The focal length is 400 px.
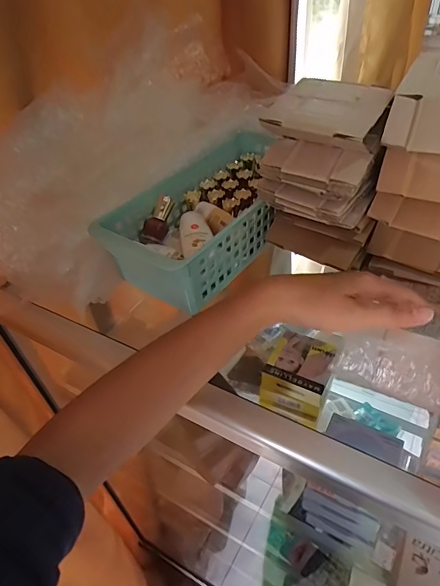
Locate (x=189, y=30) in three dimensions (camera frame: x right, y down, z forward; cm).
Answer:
(-4.5, -39.3, 60.3)

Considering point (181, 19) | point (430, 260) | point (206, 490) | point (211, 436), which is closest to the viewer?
point (430, 260)

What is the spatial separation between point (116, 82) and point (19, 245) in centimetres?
28.1

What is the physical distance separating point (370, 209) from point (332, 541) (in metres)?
0.511

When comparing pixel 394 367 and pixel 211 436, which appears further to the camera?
pixel 211 436

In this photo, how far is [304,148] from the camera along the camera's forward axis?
1.347 ft

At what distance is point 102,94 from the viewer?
0.562 metres

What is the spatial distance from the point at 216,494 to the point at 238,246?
2.916 ft

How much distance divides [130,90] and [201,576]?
1108mm

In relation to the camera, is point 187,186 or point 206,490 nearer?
point 187,186

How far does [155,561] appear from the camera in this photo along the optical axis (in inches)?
44.52

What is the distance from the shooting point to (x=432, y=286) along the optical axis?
0.400 metres

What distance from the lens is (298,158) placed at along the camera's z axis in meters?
0.407

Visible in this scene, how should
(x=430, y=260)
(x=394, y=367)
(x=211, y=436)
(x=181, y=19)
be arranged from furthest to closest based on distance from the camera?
(x=181, y=19) → (x=211, y=436) → (x=430, y=260) → (x=394, y=367)

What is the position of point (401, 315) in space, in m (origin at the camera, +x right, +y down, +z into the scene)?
(0.136, 0.017, 0.302)

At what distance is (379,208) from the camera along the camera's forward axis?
16.31 inches

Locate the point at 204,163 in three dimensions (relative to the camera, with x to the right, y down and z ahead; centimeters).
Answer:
(-2.0, -17.4, 54.3)

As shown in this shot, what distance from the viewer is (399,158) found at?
15.12 inches

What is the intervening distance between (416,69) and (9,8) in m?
0.459

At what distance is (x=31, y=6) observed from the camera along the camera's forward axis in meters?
0.489

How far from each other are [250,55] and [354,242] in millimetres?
362

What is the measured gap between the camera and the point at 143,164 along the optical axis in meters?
0.527

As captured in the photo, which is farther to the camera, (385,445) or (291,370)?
(291,370)
